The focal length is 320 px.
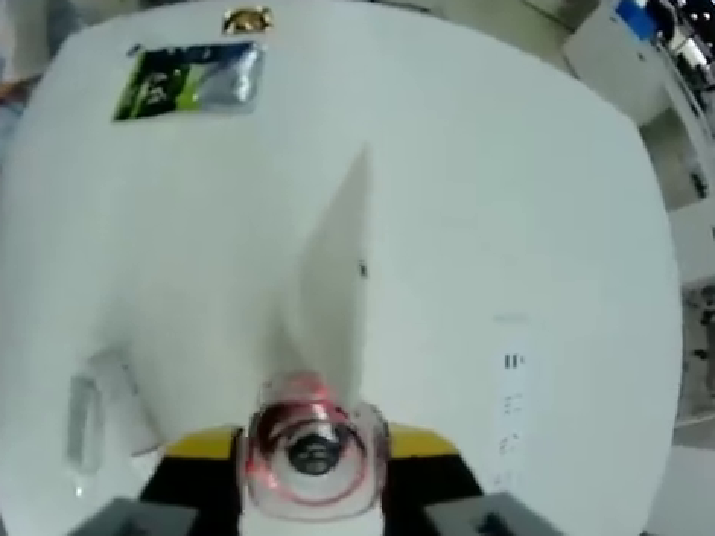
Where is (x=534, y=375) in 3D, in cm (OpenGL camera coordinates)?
(19.0, -10.7, -28.3)

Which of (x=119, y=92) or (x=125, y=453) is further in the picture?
(x=119, y=92)

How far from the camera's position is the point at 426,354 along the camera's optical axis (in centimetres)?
26.1

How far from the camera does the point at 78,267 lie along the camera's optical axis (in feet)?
0.676

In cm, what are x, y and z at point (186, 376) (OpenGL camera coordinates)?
(-13.3, -8.6, -21.4)

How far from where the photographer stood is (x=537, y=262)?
0.310 meters

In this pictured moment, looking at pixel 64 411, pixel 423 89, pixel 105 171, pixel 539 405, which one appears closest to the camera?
pixel 64 411

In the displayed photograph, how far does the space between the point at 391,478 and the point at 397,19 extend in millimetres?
506

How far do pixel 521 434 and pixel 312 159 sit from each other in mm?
343

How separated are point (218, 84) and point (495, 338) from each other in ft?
1.229

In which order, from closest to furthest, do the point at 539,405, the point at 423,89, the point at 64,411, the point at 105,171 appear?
1. the point at 64,411
2. the point at 105,171
3. the point at 539,405
4. the point at 423,89

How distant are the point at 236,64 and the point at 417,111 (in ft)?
0.668

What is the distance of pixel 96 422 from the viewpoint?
0.179 meters

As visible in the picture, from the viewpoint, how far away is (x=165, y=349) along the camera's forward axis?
21.4cm

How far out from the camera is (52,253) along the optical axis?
0.200m

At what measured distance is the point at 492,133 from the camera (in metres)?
0.334

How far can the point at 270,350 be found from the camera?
0.233 meters

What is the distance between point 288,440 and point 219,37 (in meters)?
0.417

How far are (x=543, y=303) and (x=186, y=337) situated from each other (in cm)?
34.8

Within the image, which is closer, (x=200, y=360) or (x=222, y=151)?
(x=200, y=360)

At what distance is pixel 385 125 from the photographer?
0.984ft

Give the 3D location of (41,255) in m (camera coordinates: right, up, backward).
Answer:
(-0.306, 0.020, -0.196)

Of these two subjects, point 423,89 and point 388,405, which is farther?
point 423,89
